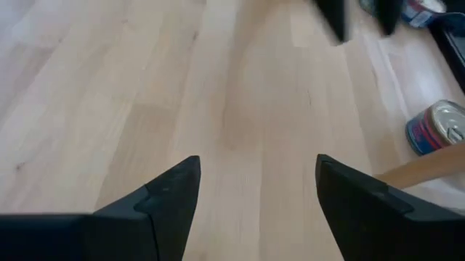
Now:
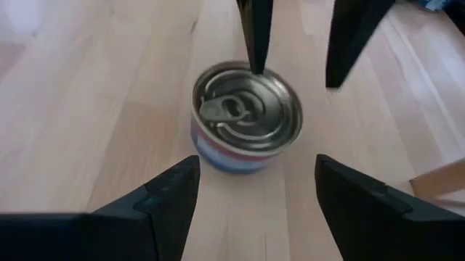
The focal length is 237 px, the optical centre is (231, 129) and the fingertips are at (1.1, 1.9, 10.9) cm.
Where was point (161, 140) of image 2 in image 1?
[162, 137]
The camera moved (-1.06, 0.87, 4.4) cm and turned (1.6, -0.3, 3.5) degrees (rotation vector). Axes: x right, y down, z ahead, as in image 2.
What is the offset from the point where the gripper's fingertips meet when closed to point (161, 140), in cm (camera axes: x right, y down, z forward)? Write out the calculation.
In image 1: (162, 137)
Lens distortion: small
With the camera's turn undone = (162, 137) rotated by (-1.6, 0.3, -3.5) degrees = (164, 148)
Shift in y = 148 - 140 = 8 px, too small to triangulate
Depth by eye ≈ 18.9 cm
Right of the camera = (x - centre x) × depth / focal length = (161 - 231) × 18.9 / 237 = -5.6 cm
Down from the camera = (y - centre y) × depth / focal length = (140 - 129) × 18.9 / 237 = 0.9 cm
Offset = (right, down, depth) - fingertips = (-5.6, 0.9, 18.9) - (1.1, 1.9, 10.9) = (-6.7, -1.0, 8.0) cm
Between the fingers? no
